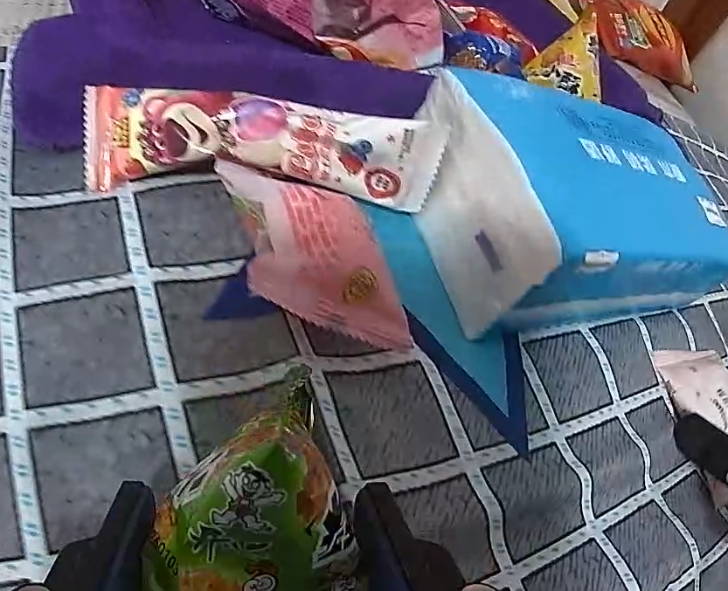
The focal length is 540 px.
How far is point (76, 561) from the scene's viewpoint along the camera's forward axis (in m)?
0.071

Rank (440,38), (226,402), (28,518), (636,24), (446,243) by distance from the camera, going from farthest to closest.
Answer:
1. (636,24)
2. (440,38)
3. (446,243)
4. (226,402)
5. (28,518)

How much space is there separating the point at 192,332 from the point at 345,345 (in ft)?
0.154

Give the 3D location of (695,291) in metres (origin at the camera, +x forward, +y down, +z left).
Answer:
(0.230, -0.007, -0.165)

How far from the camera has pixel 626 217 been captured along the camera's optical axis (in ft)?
0.560

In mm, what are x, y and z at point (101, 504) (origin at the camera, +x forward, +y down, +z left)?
(113, 51, 63)

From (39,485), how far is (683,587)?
0.725 ft

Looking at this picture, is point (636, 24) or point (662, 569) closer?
point (662, 569)

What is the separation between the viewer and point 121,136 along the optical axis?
0.528 ft

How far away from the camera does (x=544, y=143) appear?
0.170m

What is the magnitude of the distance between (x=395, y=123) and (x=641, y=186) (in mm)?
98

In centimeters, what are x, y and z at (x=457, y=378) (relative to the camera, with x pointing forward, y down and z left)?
(17.6, 2.7, -3.2)

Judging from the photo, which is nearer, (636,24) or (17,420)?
(17,420)

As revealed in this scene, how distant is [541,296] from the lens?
16.6cm

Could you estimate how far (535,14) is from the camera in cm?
38.3

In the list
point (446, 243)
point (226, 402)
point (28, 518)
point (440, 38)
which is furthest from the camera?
point (440, 38)

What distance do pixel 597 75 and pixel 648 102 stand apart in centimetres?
5.7

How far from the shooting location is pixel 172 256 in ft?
0.525

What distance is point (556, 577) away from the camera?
0.146m

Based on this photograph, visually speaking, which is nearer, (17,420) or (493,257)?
(17,420)

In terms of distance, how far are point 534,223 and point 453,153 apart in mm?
44

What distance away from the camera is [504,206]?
0.165m

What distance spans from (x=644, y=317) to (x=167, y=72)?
23.3 centimetres
